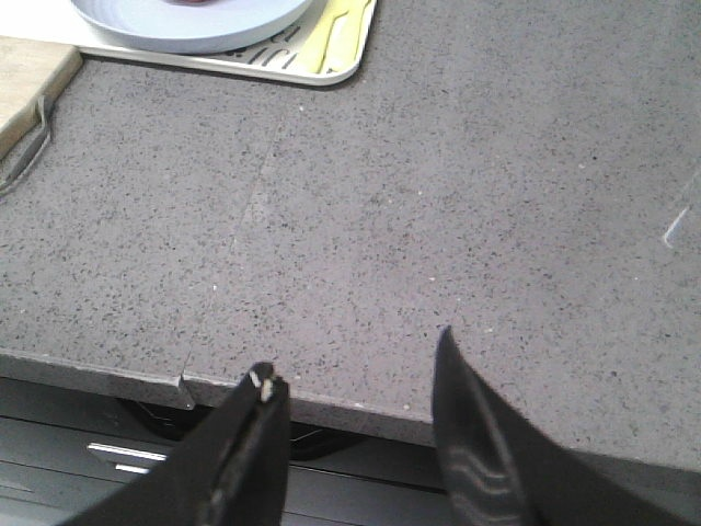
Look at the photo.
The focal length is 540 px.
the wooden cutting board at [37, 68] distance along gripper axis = 34.0 cm
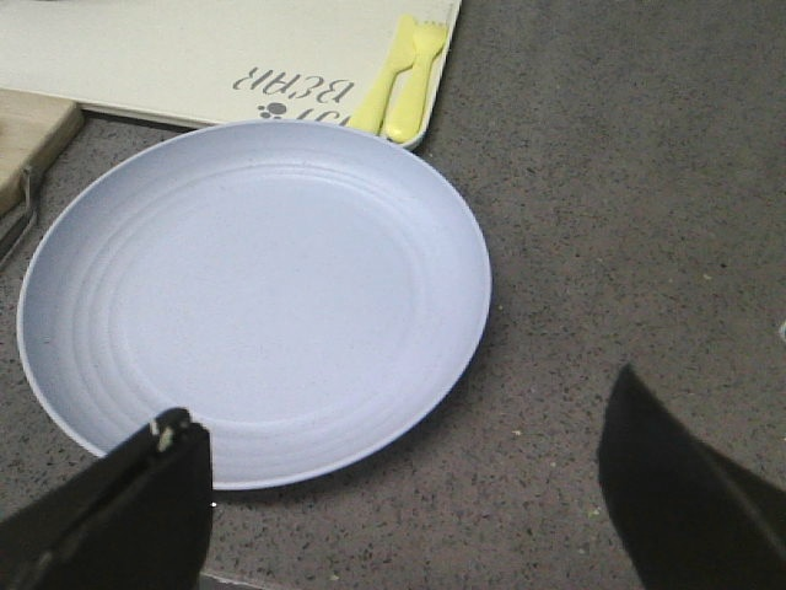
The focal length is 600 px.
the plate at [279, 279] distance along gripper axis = 21.4 cm
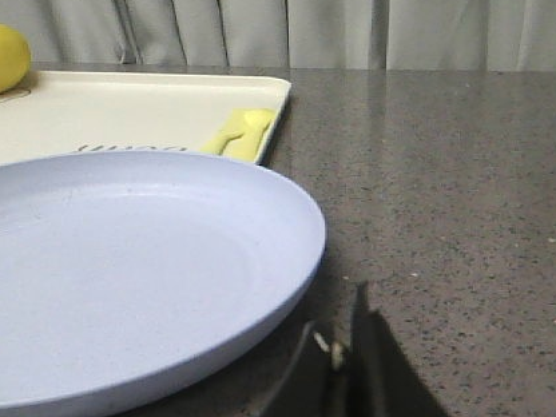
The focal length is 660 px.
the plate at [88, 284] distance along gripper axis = 18.3 cm
